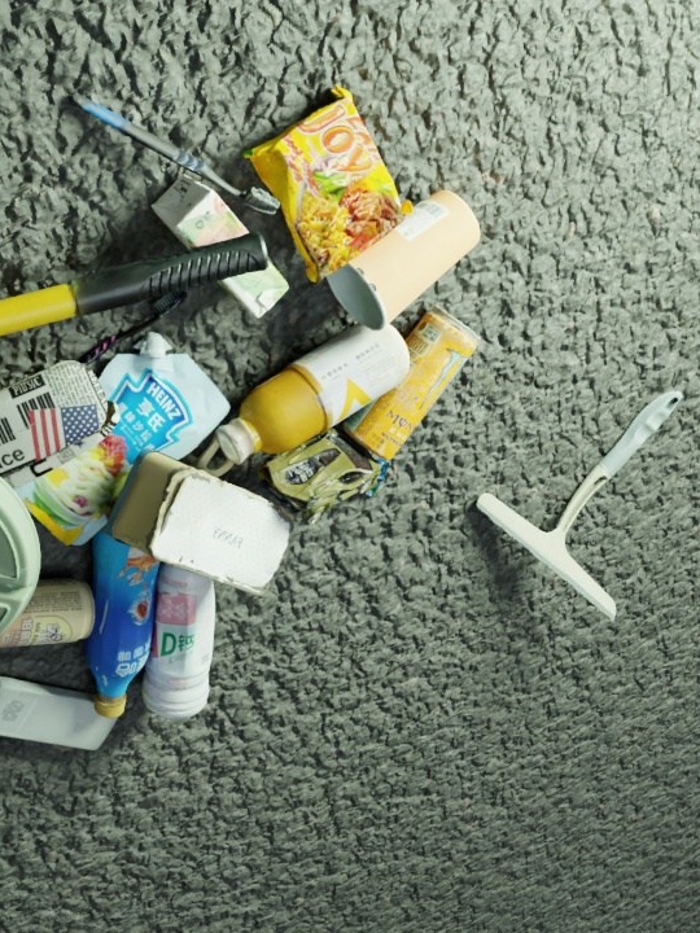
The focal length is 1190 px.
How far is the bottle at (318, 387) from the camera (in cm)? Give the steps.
Endpoints: (202, 464), (403, 338)
Real size ≈ 21.2 cm
Size in the image = sqrt((403 - 202)^2 + (464 - 338)^2) = 237 px
Depth = focal length * real size / size in the image = 1190 * 21.2 / 237 = 106.4 cm
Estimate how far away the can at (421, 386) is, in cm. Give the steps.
Endpoints: (459, 320), (362, 447)
Real size ≈ 15.1 cm
Size in the image = sqrt((459 - 362)^2 + (447 - 320)^2) = 160 px
Depth = focal length * real size / size in the image = 1190 * 15.1 / 160 = 112.3 cm
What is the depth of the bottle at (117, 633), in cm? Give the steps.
Endpoints: (127, 543), (114, 717)
Real size ≈ 16.2 cm
Size in the image = sqrt((127 - 114)^2 + (717 - 543)^2) = 174 px
Depth = focal length * real size / size in the image = 1190 * 16.2 / 174 = 110.8 cm
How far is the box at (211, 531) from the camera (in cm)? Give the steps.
Endpoints: (123, 490), (283, 558)
Real size ≈ 15.0 cm
Size in the image = sqrt((283 - 123)^2 + (558 - 490)^2) = 174 px
Depth = focal length * real size / size in the image = 1190 * 15.0 / 174 = 102.6 cm
